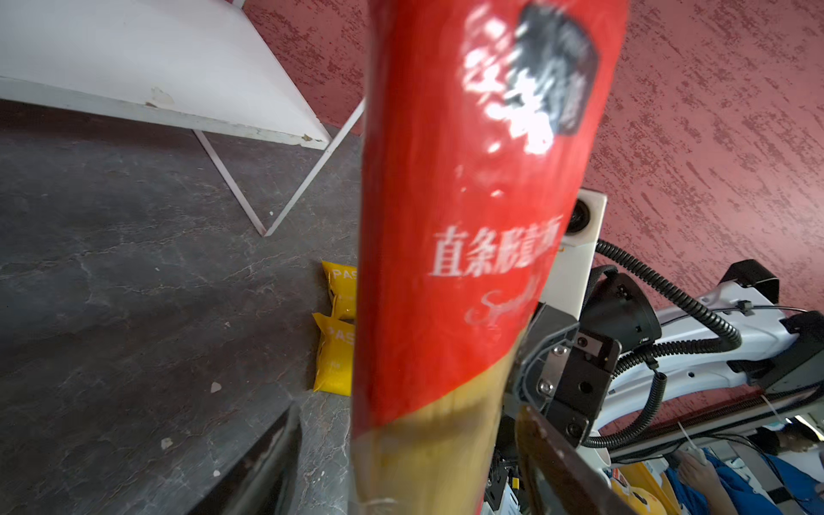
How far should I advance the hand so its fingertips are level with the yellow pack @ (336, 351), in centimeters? 19.9
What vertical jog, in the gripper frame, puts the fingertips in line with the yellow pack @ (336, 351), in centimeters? down: 16.1
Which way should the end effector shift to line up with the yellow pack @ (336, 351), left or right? left
